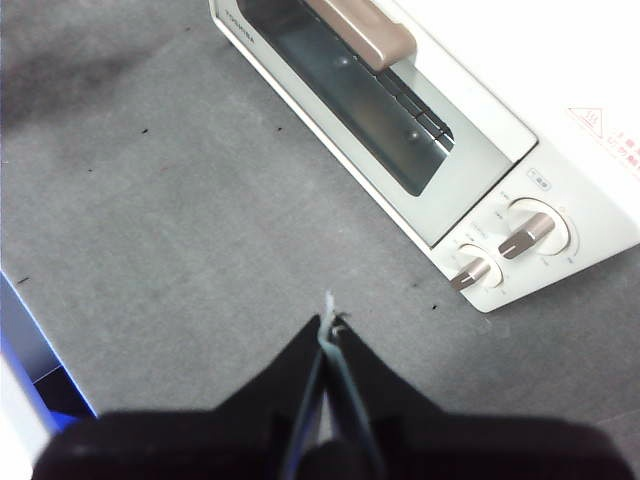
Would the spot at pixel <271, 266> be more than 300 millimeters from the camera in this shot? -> yes
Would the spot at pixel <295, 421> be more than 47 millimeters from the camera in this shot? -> yes
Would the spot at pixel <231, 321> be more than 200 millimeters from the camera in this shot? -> yes
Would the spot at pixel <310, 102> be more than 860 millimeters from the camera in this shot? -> no
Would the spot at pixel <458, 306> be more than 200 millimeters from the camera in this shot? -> yes
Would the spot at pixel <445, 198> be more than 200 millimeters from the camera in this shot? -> yes
